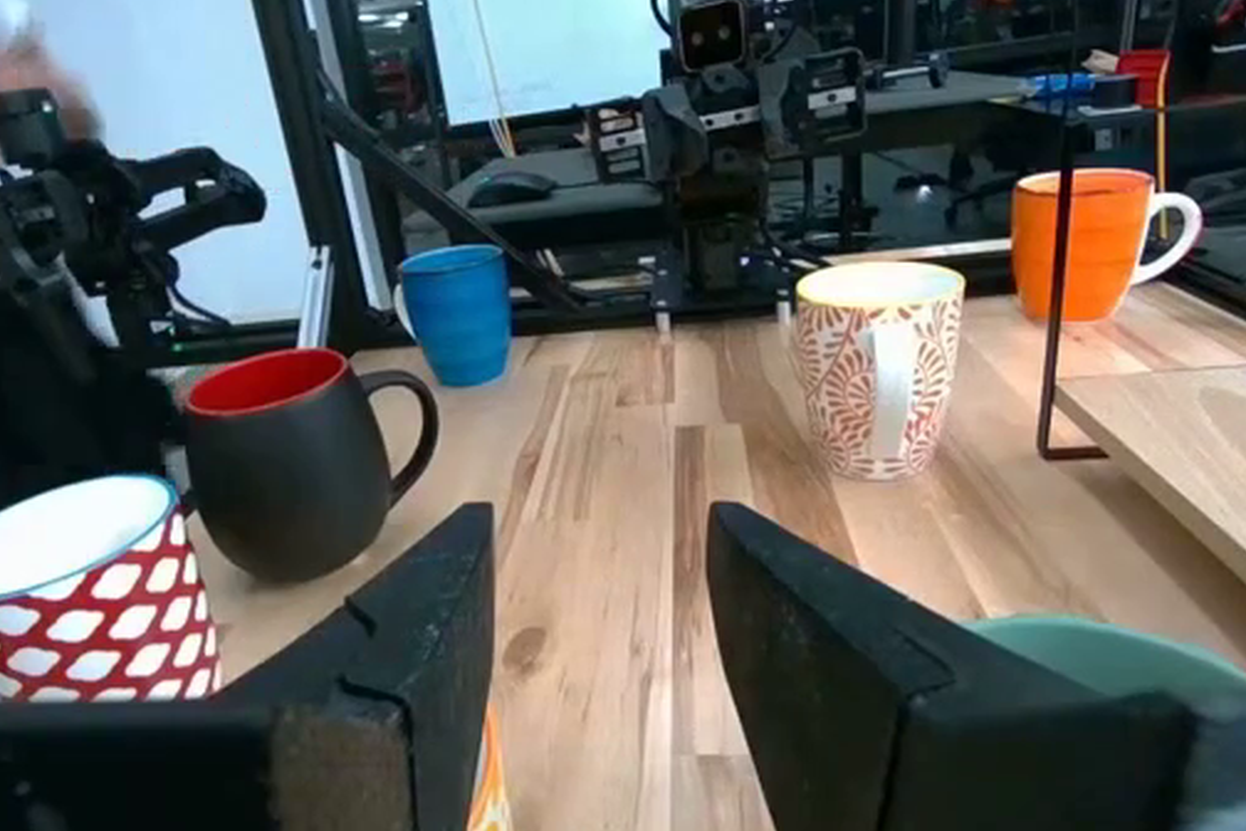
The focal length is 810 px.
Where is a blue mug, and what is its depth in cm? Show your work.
Pixel: (453, 293)
Edge pixels: (446, 247), (462, 385)
Size in pixels = √((462 - 446)² + (385 - 247)²) = 139 px
Real size ≈ 12.0 cm
Distance from the camera = focal length × real size / size in pixels = 810 × 12.0 / 139 = 69.9 cm
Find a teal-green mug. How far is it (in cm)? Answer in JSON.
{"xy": [1123, 664], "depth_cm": 19.1}
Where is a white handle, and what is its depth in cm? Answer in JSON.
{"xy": [1168, 199], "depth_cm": 57.7}
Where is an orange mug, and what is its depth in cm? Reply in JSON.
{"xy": [1118, 201], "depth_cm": 56.3}
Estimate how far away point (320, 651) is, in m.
0.065
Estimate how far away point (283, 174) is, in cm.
79.2
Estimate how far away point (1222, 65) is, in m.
1.948
